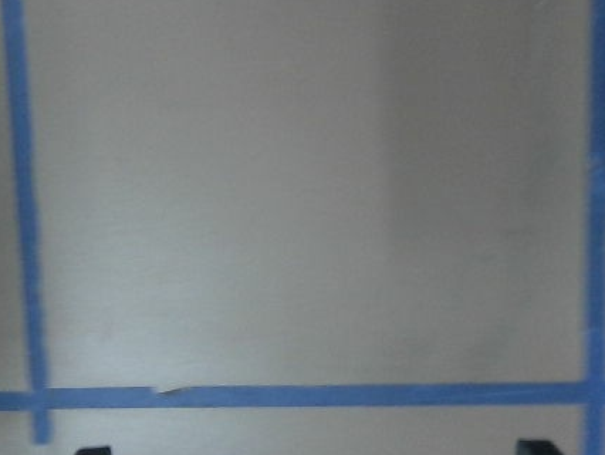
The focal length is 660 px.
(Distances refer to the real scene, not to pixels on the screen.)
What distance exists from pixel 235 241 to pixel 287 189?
31 mm

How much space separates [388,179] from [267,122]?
5.4 centimetres

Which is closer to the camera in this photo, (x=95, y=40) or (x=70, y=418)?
(x=95, y=40)

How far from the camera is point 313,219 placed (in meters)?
0.273

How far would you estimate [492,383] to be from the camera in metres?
0.279

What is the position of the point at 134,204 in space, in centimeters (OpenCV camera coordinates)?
(-7.2, -1.0, 27.6)

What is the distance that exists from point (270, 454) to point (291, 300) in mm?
70

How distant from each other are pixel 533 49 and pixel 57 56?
7.54 inches

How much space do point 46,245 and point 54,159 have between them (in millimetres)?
38

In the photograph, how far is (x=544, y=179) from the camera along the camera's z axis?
26.5 centimetres

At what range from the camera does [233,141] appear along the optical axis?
0.269 meters

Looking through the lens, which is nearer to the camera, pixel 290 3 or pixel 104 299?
pixel 290 3

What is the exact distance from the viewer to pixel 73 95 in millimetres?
270

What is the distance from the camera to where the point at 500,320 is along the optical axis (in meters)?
0.275

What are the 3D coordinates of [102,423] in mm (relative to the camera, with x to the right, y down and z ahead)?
(-90, 88, 293)

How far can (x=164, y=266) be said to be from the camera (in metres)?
0.280

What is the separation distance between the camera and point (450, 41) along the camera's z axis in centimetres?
25.8

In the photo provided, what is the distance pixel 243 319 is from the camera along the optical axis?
28.1 cm

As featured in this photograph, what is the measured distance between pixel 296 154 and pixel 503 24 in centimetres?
9.4

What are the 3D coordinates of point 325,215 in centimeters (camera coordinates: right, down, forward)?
(1.0, -0.5, 27.2)

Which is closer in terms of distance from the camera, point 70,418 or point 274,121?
point 274,121
